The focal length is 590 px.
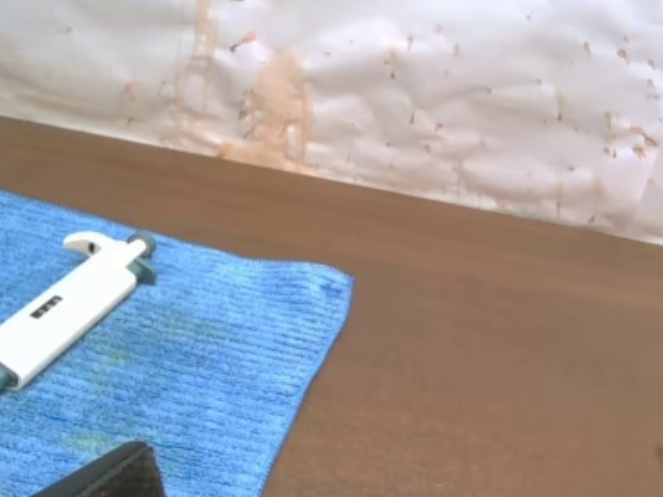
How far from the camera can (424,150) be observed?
1.959 ft

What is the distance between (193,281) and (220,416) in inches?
5.02

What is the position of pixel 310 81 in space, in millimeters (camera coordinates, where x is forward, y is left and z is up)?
(585, 18, 163)

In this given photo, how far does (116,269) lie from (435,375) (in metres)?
0.213

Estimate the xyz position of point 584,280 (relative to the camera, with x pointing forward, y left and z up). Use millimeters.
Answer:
(508, -232, -29)

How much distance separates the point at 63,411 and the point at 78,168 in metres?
0.304

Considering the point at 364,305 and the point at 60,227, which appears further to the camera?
the point at 60,227

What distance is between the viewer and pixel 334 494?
28.9 cm

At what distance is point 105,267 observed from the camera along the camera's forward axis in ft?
1.273

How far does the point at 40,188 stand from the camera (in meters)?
0.518

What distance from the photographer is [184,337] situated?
0.372 meters

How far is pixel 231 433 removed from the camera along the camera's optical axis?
312 millimetres

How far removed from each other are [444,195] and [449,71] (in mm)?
128

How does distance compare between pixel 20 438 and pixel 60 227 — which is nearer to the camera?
pixel 20 438

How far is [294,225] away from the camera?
1.708 feet

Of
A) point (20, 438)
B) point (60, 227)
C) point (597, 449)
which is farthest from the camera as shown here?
point (60, 227)

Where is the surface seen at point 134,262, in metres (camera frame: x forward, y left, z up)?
(0.404, 0.127, -0.009)

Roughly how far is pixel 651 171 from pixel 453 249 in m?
0.242

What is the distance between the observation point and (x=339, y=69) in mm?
576

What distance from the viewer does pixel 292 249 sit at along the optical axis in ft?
1.595

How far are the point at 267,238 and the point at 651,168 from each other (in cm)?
39.8

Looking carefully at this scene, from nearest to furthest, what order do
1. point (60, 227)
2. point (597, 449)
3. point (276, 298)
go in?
1. point (597, 449)
2. point (276, 298)
3. point (60, 227)
